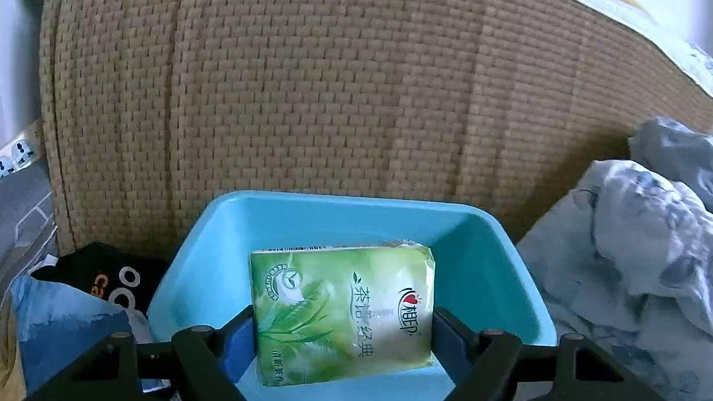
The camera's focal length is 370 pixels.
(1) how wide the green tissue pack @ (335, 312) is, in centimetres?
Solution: Just about 6 cm.
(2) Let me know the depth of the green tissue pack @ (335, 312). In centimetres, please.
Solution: The green tissue pack @ (335, 312) sits about 13 cm away.
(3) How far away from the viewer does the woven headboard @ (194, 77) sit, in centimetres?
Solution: About 36 cm from the camera.
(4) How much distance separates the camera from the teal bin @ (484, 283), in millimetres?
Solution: 306 mm.
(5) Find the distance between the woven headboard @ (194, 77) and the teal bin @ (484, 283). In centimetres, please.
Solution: Approximately 36 cm.
